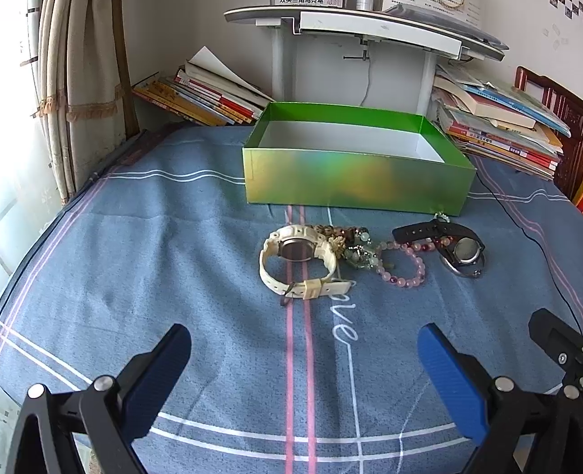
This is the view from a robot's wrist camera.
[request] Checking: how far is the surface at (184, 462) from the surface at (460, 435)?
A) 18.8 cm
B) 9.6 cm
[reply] A) 18.8 cm
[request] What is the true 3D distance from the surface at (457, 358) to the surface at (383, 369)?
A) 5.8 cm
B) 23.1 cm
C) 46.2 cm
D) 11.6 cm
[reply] D) 11.6 cm
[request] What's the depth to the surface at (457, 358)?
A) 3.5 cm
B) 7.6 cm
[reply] B) 7.6 cm
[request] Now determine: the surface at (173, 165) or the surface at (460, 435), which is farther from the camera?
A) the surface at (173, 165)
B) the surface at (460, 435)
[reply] A) the surface at (173, 165)
